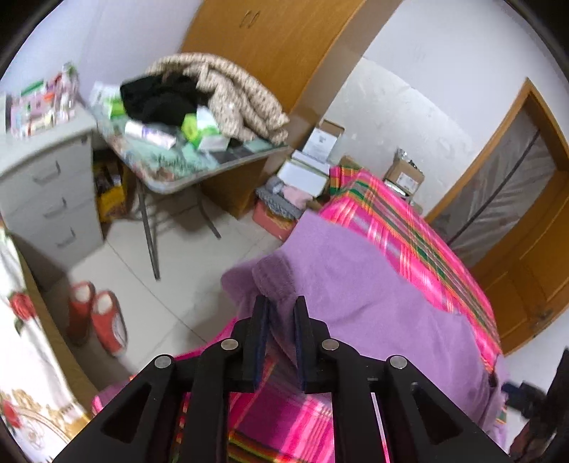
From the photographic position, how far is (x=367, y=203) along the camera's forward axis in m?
0.42

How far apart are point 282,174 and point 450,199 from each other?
112.0 cm

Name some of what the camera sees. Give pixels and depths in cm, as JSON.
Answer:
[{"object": "soft purple fleece garment", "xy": [359, 285], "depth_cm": 20.0}]

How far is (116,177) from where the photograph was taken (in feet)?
2.45

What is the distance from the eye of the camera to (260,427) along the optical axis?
0.356 feet

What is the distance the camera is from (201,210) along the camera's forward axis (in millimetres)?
1031

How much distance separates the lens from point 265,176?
112.8 centimetres

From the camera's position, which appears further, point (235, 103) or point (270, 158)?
point (270, 158)

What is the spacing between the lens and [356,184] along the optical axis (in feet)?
1.55

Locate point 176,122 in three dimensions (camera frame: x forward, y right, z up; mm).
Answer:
(511, -312, 357)

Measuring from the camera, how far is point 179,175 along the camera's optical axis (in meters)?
0.42

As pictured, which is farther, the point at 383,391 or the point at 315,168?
the point at 315,168

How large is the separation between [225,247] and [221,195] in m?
0.33

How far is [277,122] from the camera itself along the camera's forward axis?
0.62 m

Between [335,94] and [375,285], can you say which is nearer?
[375,285]

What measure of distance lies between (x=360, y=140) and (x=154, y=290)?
4.593 feet

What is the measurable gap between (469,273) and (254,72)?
1189mm

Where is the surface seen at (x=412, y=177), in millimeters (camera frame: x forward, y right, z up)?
(1089, 761, 398)
